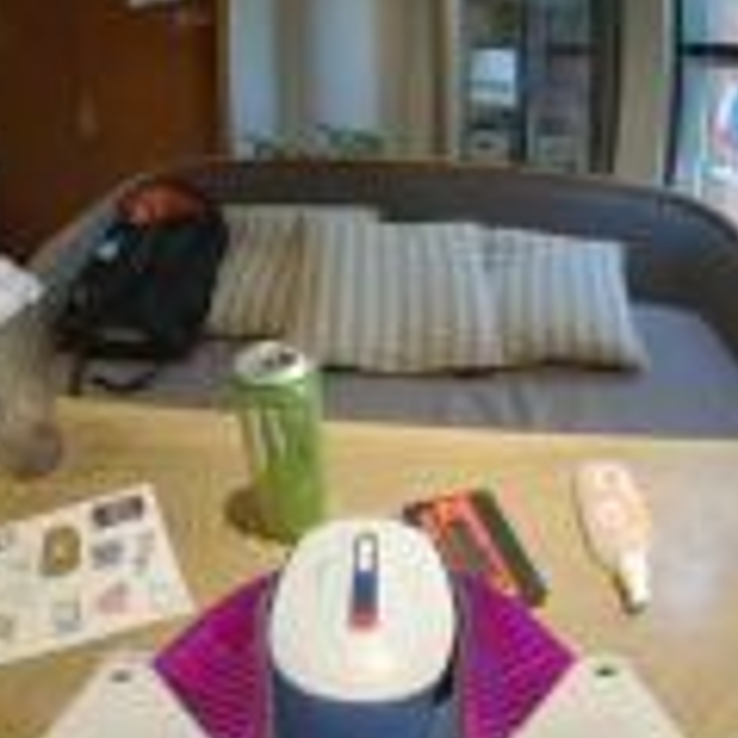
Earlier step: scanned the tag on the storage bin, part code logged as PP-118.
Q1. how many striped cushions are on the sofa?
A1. three

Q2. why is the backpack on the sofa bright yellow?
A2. It isn't yellow, the backpack is mostly black with some orange-red at the top.

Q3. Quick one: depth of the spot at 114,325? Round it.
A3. ~114 centimeters.

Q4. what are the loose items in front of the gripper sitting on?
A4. a light wooden table

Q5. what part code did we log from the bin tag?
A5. PP-118

